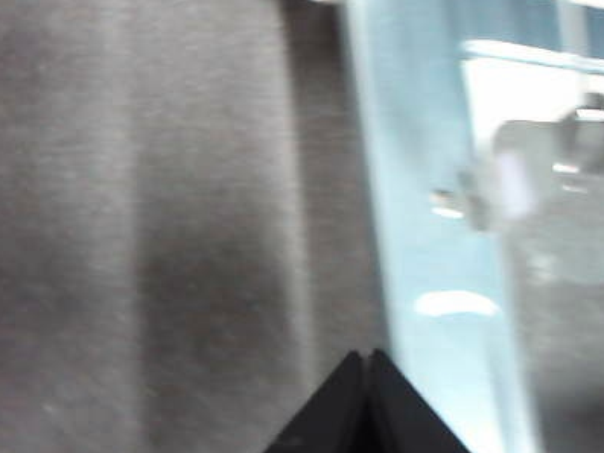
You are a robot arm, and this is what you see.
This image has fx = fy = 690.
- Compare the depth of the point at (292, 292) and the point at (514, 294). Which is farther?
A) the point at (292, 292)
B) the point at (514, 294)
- B)
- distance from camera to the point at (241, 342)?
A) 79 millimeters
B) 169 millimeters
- B)
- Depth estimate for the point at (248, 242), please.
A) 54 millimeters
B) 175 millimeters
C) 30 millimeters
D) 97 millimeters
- B)
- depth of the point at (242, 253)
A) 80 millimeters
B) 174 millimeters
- B)
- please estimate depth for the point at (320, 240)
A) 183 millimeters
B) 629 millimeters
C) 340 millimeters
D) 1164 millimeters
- A)
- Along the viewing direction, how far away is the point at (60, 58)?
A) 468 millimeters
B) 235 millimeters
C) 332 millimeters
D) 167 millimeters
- D)
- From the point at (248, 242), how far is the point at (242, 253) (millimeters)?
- 3 millimeters
